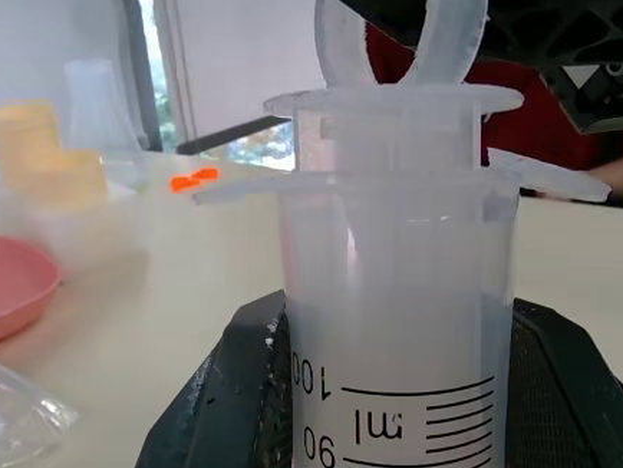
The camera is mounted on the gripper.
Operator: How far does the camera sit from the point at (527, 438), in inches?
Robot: 3.0 inches
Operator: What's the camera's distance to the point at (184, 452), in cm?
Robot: 6.2 centimetres
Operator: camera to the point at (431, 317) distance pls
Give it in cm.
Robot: 7.5 centimetres
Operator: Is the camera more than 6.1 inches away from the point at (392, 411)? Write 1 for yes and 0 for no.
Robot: 0
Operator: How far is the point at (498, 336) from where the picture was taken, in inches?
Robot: 3.1 inches
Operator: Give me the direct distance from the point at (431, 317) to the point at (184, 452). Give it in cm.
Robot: 3.5 centimetres
